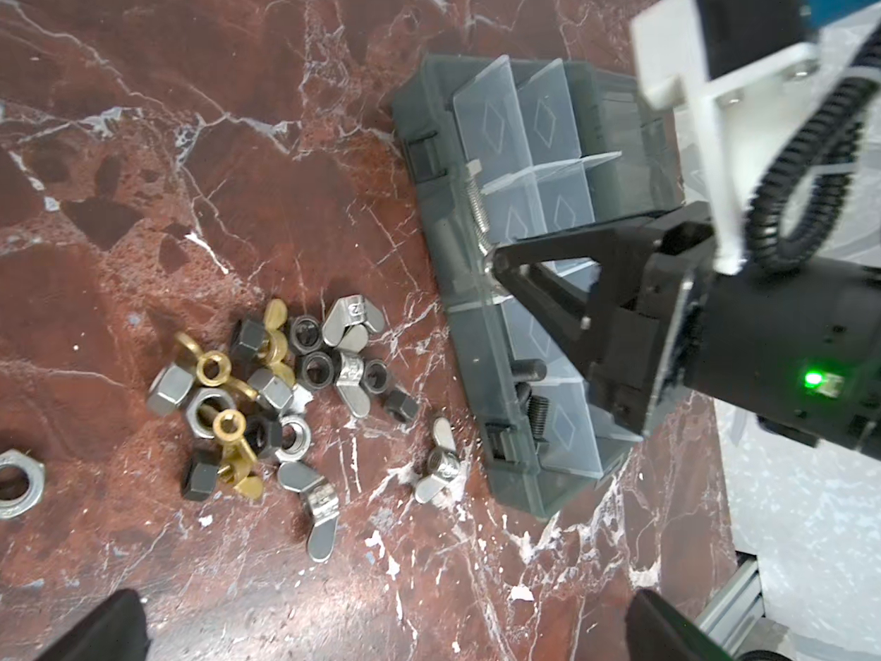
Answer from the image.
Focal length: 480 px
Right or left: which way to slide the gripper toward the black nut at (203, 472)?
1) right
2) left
2
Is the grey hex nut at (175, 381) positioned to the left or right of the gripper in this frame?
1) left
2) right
1
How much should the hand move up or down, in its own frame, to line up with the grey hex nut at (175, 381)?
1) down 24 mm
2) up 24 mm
1
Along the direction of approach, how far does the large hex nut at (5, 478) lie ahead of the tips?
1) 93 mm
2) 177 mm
1
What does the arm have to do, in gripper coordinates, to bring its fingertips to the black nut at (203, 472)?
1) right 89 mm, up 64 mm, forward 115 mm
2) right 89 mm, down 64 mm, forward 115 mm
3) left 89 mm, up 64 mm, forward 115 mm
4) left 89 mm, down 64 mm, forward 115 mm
4
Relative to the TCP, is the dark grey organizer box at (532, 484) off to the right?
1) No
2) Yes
2
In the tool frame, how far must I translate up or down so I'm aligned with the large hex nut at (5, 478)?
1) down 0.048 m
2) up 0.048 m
1
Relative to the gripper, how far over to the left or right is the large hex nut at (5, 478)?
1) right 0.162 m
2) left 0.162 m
2
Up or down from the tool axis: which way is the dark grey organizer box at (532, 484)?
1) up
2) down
2
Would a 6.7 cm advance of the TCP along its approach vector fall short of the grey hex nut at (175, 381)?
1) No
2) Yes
2
